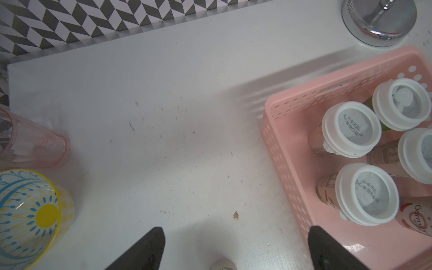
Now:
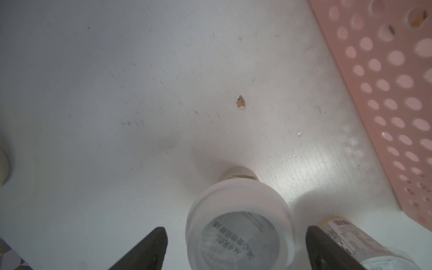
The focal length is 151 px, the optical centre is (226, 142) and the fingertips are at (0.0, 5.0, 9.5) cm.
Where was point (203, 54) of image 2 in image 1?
[220, 184]
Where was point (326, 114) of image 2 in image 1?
[285, 234]
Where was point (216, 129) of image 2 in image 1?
[218, 229]
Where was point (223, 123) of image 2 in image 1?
[223, 226]
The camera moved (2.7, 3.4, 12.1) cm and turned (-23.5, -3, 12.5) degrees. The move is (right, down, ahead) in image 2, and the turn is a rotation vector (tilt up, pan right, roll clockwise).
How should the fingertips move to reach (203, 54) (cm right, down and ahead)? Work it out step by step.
Match in image 1: (220, 184)
Lens distortion: small, but non-square pixels can throw off triangulation
Estimated depth ≈ 13.9 cm
Right of the camera ≈ -2.1 cm
Down from the camera ≈ -7.7 cm
From the fingertips = (right, down, depth) − fingertips = (-2.1, -7.7, 13.9) − (0.0, 5.0, 9.5) = (-2.1, -12.7, 4.4) cm
Is that point where the fingertips would close? no
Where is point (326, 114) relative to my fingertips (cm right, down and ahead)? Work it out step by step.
Match in image 1: (285, 234)
Lens distortion: small, but non-square pixels can throw off triangulation
Estimated depth ≈ 14.7 cm
Right of the camera = (x − centre x) × depth / focal length = (326 − 226) × 14.7 / 151 = 9.7 cm
Down from the camera = (y − centre y) × depth / focal length = (114 − 142) × 14.7 / 151 = -2.7 cm
From the fingertips = (right, down, depth) − fingertips = (9.7, -2.7, 14.7) − (0.0, 5.0, 9.5) = (9.7, -7.7, 5.2) cm
Is that point where the fingertips would close? no
